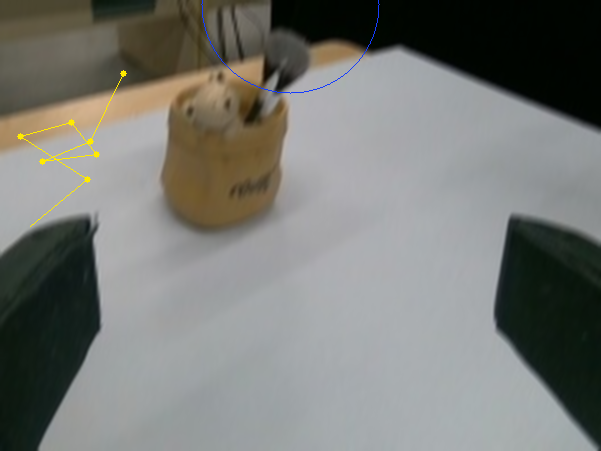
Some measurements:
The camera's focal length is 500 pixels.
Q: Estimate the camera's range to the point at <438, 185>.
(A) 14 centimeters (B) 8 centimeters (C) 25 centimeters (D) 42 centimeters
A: D
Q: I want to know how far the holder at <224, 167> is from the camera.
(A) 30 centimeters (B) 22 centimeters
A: A
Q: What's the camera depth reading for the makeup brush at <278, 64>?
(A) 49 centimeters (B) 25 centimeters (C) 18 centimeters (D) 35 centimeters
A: B
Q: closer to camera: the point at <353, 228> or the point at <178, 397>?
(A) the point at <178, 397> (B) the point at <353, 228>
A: A
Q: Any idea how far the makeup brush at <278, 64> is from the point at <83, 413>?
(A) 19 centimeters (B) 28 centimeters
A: A
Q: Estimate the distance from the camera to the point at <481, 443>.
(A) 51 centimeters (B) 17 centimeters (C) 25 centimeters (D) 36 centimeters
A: C
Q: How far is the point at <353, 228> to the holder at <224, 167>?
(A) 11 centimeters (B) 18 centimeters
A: A
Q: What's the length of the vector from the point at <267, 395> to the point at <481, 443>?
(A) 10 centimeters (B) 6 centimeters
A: A
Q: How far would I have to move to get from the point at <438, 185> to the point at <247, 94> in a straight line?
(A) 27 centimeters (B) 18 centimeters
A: B
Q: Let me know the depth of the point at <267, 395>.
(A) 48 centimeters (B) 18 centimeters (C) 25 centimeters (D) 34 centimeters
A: C
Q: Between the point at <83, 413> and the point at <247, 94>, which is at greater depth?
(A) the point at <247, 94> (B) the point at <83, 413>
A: A
